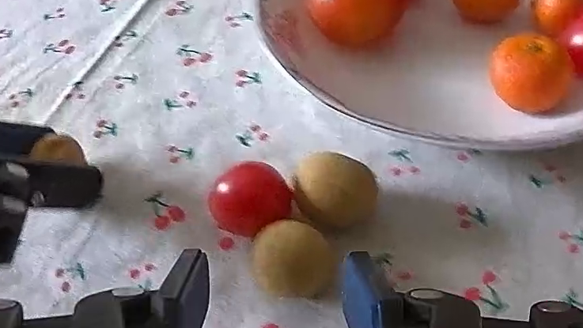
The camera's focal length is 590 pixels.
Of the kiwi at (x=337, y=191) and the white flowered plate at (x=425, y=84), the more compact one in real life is the kiwi.
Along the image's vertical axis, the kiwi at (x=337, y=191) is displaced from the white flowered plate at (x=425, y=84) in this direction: down.
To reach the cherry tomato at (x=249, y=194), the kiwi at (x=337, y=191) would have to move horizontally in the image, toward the left.
